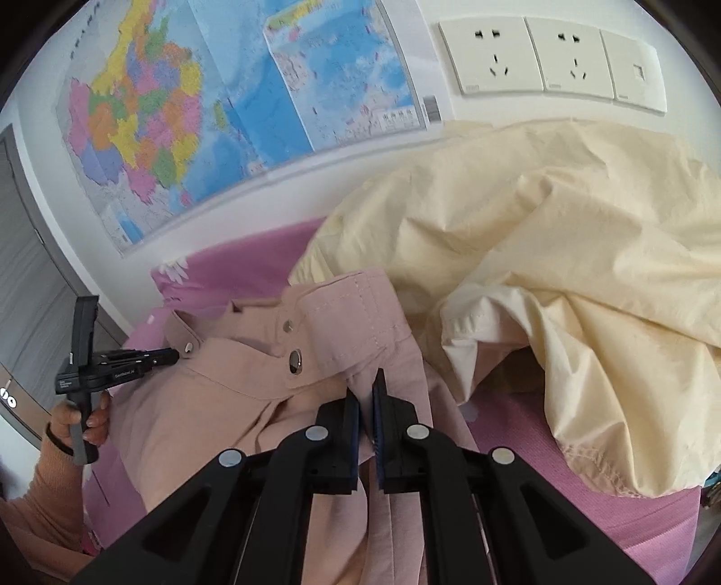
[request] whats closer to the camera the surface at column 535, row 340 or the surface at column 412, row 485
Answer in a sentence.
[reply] The surface at column 412, row 485 is nearer the lens.
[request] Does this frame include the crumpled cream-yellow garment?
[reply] yep
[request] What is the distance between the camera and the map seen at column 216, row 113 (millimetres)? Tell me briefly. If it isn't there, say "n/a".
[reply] Around 258 mm.
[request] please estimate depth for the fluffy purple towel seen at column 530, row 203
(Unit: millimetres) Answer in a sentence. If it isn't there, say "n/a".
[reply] n/a
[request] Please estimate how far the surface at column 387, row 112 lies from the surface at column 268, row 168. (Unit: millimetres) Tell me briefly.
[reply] approx 170 mm
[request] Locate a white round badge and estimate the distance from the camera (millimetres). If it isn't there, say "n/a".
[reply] n/a
